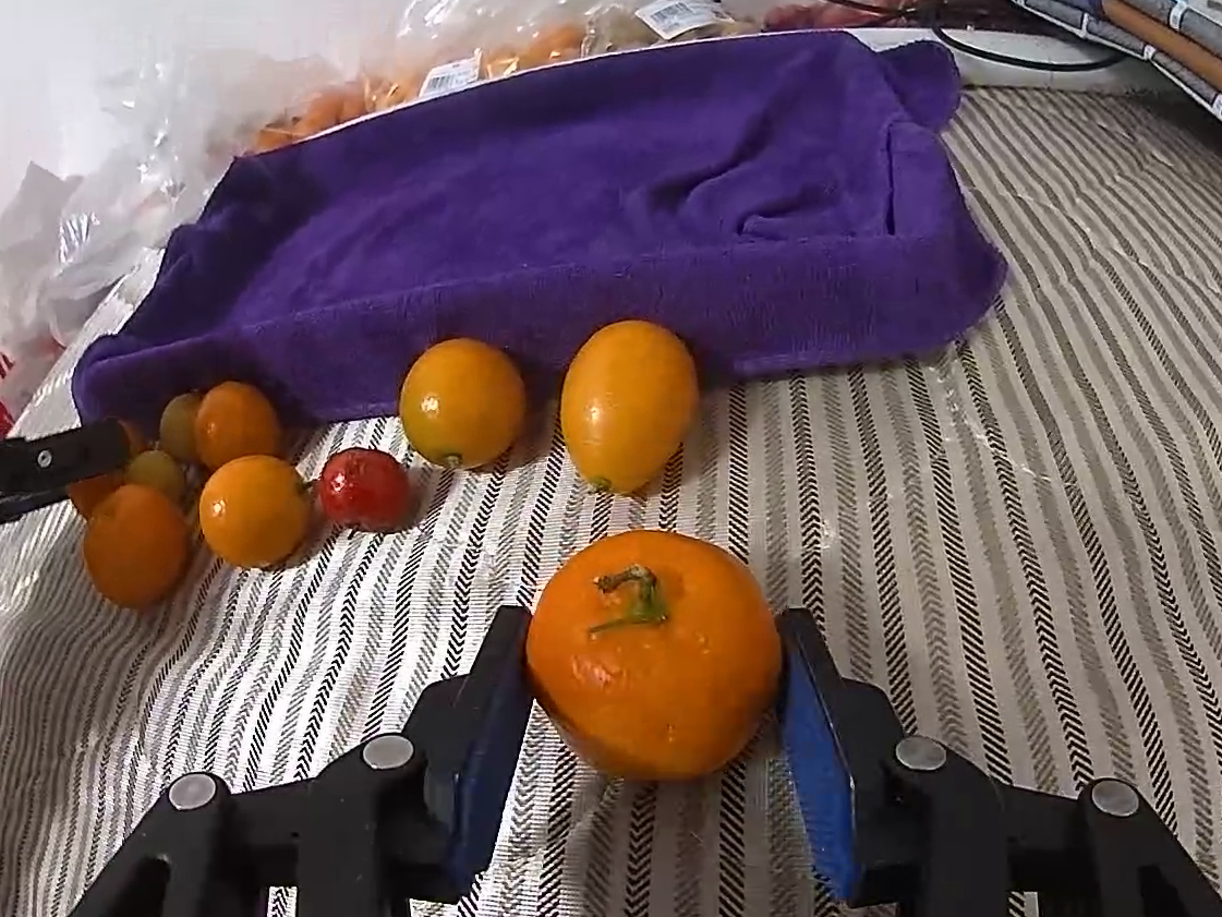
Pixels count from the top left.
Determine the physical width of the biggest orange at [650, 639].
The physical width of the biggest orange at [650, 639] comes out to 40 millimeters.
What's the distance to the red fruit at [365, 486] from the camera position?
The range from the camera to the red fruit at [365, 486] is 160 millimeters.
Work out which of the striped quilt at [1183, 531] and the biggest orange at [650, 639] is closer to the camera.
Of the biggest orange at [650, 639] and the striped quilt, the one nearer the lens is the biggest orange.
